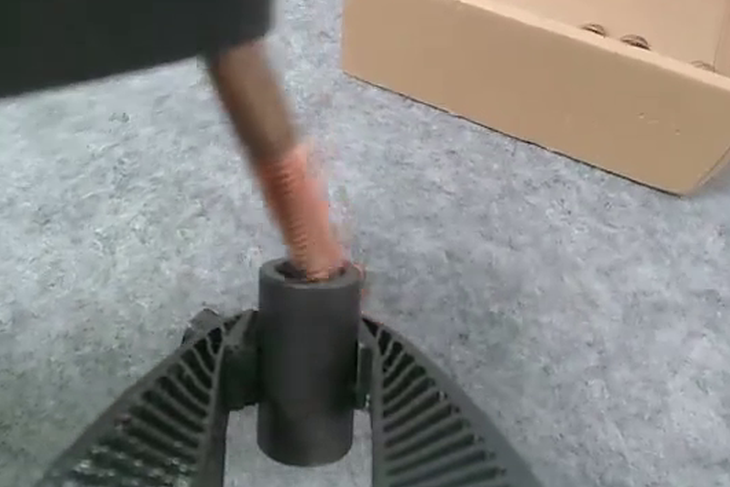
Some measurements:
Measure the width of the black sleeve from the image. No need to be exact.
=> To grasp the black sleeve, the gripper must open about 2 cm.
